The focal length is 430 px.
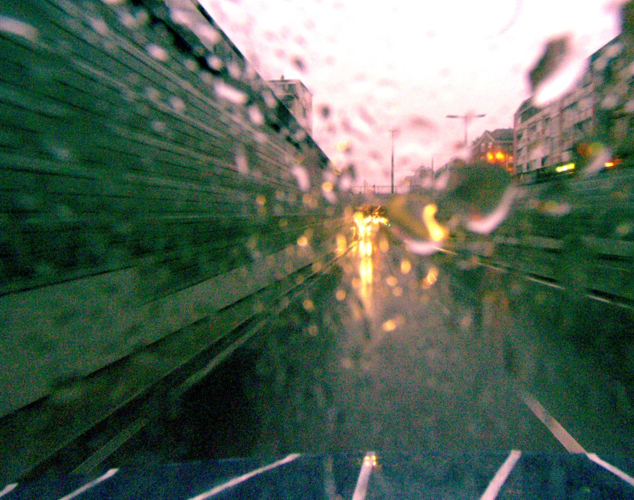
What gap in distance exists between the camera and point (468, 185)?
79.6 ft

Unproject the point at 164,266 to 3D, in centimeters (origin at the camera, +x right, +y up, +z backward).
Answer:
(-204, -22, -616)

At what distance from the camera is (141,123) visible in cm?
562

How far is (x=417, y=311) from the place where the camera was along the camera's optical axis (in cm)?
882

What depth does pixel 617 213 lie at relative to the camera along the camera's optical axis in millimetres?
22797

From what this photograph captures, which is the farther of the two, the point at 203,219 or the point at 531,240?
the point at 531,240

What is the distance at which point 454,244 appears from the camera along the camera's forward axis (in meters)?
27.9

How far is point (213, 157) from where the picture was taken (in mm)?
7902

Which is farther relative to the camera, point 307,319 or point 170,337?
point 307,319

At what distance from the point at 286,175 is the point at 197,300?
7.83 m

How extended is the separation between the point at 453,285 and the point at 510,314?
188 inches

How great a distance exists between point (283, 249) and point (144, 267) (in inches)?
318

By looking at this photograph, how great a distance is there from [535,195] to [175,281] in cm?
3604

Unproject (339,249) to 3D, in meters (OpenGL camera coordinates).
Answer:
(1.80, 0.07, -33.54)

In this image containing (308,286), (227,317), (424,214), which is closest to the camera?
(227,317)

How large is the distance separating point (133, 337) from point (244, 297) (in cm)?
421

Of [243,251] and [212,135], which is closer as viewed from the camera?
[212,135]

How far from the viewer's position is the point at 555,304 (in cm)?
876

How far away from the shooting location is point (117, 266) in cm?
513

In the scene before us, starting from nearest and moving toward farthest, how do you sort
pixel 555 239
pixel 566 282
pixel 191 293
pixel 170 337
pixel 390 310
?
pixel 170 337 → pixel 191 293 → pixel 390 310 → pixel 566 282 → pixel 555 239

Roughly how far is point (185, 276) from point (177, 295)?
1.20ft

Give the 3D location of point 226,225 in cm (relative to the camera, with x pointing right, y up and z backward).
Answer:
(-171, 49, -857)

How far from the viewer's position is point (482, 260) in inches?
808
